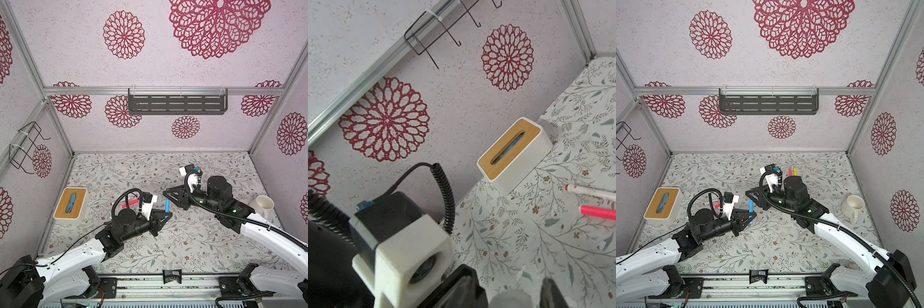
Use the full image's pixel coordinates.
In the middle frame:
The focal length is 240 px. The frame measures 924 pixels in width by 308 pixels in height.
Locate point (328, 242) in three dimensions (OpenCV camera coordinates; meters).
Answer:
(-0.097, 0.063, 0.198)

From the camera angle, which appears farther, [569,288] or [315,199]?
[569,288]

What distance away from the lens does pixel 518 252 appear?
0.446 meters

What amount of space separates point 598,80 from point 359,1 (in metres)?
0.602

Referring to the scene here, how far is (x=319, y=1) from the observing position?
0.545 meters

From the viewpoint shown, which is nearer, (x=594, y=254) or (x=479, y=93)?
(x=594, y=254)

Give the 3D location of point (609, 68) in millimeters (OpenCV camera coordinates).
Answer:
(410, -224, 589)

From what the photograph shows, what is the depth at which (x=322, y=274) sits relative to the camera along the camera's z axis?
0.187m

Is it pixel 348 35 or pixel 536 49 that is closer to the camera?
pixel 348 35

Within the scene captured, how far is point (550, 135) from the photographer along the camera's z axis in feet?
1.950

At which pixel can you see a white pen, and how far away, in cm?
[598, 193], 37.9 cm

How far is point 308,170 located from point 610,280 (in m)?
0.681

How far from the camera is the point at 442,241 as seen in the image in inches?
4.79

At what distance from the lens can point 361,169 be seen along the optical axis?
67.6cm

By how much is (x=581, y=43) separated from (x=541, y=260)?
2.148ft

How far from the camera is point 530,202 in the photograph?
50.0 cm

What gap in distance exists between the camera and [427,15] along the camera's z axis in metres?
0.574

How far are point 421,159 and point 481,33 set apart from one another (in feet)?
1.202
